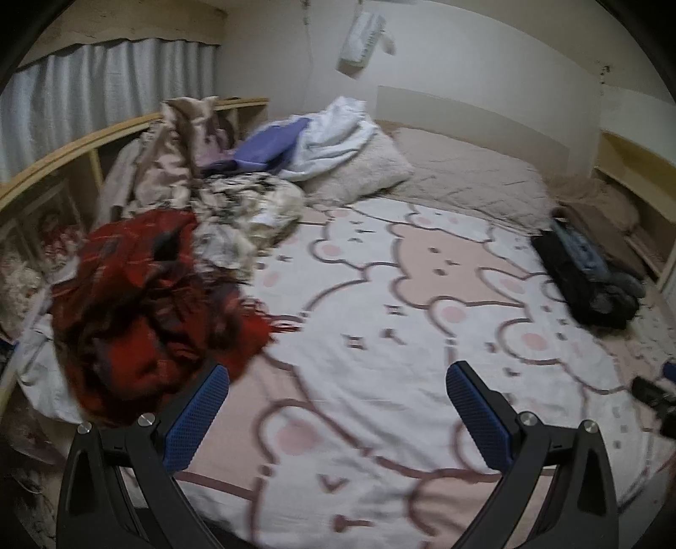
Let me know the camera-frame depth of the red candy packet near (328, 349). Red candy packet not found.
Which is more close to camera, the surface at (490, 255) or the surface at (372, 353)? The surface at (372, 353).
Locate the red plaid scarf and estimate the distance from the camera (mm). (148, 304), 253 mm
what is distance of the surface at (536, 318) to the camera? About 411 mm.
